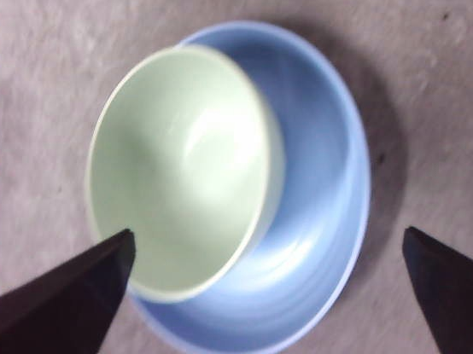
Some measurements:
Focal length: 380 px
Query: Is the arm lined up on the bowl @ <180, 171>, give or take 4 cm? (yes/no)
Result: no
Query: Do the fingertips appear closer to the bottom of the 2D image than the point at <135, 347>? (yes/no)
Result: no
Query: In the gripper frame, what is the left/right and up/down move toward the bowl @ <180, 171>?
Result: 6.5 cm to the left / 4.6 cm down
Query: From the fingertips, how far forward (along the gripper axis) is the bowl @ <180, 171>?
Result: 15.3 cm
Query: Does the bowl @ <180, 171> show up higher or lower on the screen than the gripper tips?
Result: higher
